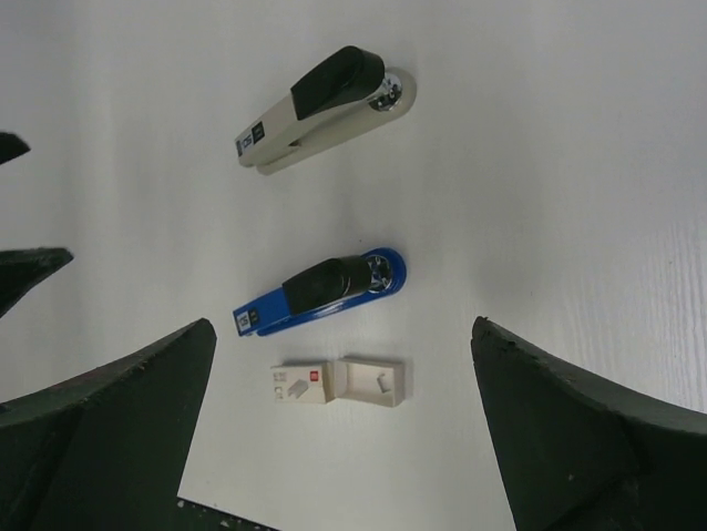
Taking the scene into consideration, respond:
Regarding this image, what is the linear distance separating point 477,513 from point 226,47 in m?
0.445

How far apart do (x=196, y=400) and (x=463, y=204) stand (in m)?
0.228

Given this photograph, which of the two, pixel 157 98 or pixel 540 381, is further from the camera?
pixel 157 98

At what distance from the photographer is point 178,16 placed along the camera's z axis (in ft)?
1.423

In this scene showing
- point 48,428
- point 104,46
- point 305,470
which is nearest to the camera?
point 48,428

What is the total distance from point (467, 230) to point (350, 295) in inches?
3.71

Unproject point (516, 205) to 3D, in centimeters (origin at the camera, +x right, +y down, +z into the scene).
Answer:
(10.8, -3.9, 28.6)

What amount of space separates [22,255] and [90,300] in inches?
13.40

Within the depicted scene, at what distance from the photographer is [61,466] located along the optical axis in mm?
69

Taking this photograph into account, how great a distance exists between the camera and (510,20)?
11.17 inches

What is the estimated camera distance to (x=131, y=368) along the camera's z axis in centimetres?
9.6

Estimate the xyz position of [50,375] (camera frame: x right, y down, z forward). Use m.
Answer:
(-0.412, 0.149, 0.582)

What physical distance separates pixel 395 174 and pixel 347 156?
4.5 cm

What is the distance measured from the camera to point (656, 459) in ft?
0.199

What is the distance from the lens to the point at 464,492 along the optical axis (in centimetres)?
31.0

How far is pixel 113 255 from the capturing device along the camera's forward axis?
50.1 centimetres

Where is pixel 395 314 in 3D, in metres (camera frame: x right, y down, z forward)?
(0.032, 0.037, 0.331)

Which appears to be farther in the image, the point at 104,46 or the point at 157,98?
the point at 104,46

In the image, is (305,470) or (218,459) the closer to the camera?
(305,470)

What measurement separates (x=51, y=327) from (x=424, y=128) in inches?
21.93

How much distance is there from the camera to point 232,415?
1.375 feet

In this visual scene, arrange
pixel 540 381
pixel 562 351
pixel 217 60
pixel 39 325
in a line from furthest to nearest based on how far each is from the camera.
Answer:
1. pixel 39 325
2. pixel 217 60
3. pixel 562 351
4. pixel 540 381

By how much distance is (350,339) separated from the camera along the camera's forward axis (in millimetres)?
351
